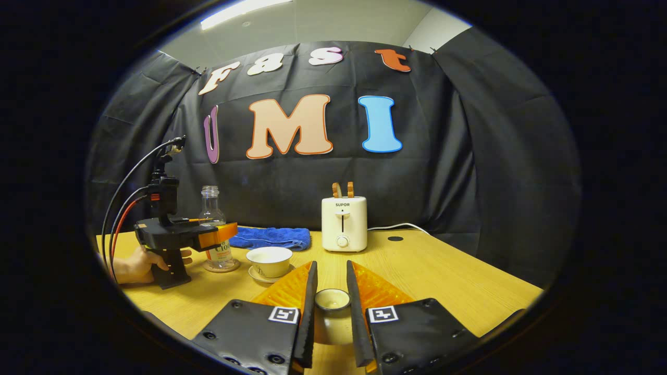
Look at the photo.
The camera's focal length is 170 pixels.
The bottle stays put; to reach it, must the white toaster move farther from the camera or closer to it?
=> closer
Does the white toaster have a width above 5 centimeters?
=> Yes
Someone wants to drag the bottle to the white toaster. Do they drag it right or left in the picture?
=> right
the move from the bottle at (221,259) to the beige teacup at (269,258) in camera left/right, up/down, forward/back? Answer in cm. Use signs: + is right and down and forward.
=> (11.7, -1.7, 1.5)
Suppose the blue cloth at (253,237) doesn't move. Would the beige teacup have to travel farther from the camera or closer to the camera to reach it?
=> farther
